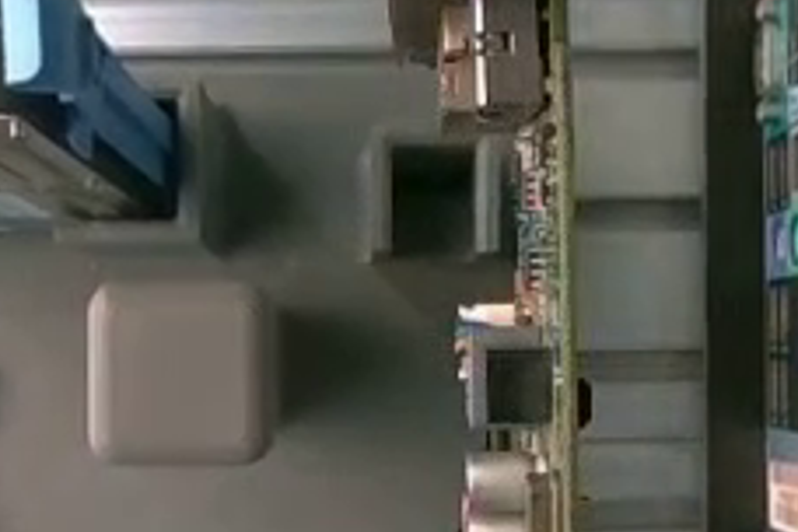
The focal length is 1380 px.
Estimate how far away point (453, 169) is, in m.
0.326
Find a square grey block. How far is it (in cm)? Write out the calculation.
Location: (176, 344)
Edge pixels: (89, 372), (274, 372)
Apparent size = 274 - 89 = 185 px
Physical size ≈ 2.9 cm
Distance from the camera = focal length × physical size / apparent size = 1380 × 2.9 / 185 = 21.6 cm
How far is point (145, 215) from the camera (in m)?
0.313
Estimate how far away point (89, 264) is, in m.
0.354
